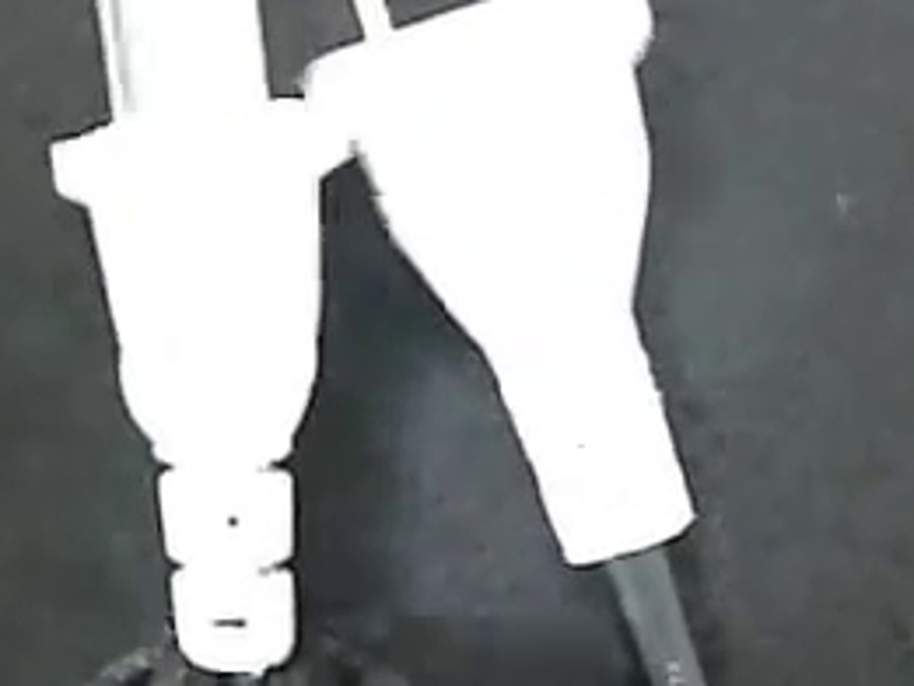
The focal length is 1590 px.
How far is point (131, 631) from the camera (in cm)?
12.8
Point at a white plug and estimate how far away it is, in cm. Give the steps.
Position in the image: (495, 117)
Edges: (396, 239), (637, 103)
Span in the image = √((637 - 396)² + (239 - 103)²) = 277 px
True span ≈ 2.1 cm
Depth = focal length × true span / span in the image = 1590 × 2.1 / 277 = 12.1 cm
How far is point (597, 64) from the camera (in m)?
0.117
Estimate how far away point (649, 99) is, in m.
0.123
